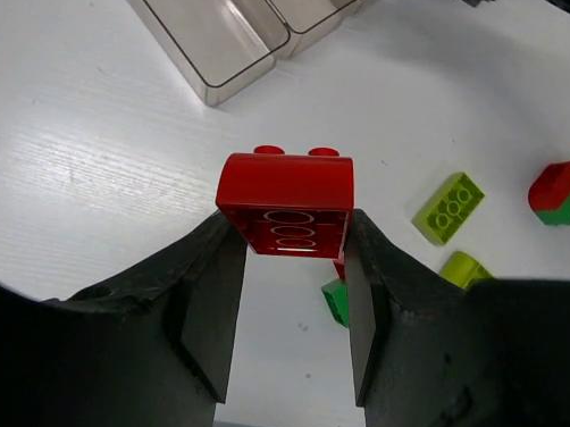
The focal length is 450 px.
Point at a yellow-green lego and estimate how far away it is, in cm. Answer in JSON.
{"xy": [457, 199], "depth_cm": 40.4}
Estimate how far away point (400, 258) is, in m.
0.096
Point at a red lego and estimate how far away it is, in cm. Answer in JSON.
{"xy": [291, 202], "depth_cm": 10.2}
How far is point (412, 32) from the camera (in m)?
0.438
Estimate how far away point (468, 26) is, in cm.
45.6
